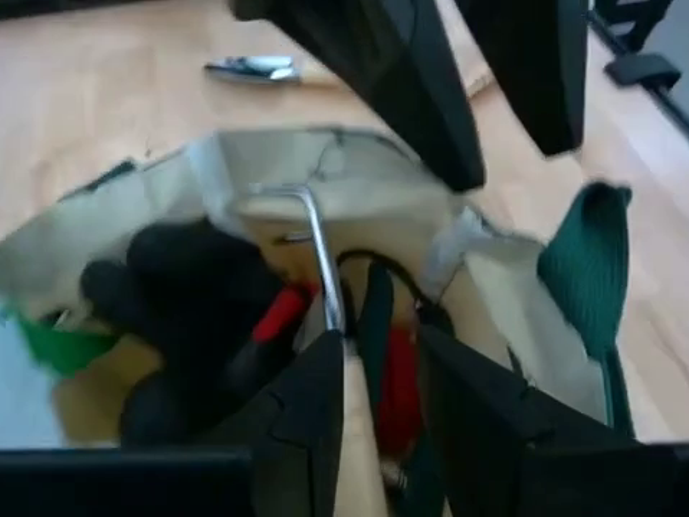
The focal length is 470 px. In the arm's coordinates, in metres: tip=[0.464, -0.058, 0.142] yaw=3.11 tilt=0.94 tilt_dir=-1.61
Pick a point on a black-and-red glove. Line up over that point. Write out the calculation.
Black-and-red glove: pixel (179, 300)
Going straight down, the gripper lands at: (351, 461)
Offset right in the image ~ -0.058 m
Offset up in the image ~ 0.026 m
Image right, in the arm's axes = (cos(yaw), sin(yaw)) = (cos(3.11), sin(3.11)) = (-1.000, 0.032)
Image up, in the arm's axes = (-sin(yaw), cos(yaw)) = (-0.032, -1.000)
Move = offset right * image right + offset up * image up = -0.058 * (-1.000, 0.032) + 0.026 * (-0.032, -1.000) = (0.057, -0.028) m
New position = tip + move = (0.464, -0.058) + (0.057, -0.028) = (0.521, -0.086) m
Length of the move = sqrt(0.057**2 + (-0.028)**2) = 0.064 m
Lined up before the move (within 0.02 m)? 0.064 >= 0.02, so no
